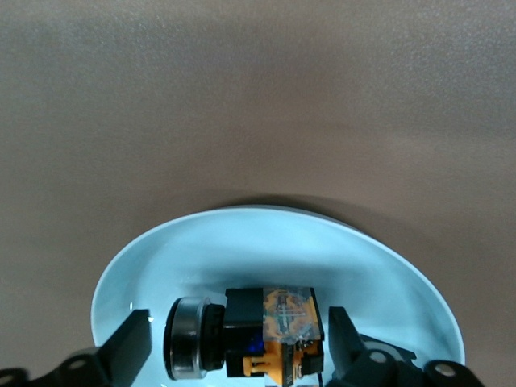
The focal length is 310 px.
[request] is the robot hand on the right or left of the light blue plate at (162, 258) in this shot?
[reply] right
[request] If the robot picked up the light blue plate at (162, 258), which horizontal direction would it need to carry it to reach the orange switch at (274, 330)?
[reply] right
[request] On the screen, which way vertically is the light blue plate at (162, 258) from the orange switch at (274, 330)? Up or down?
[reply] up
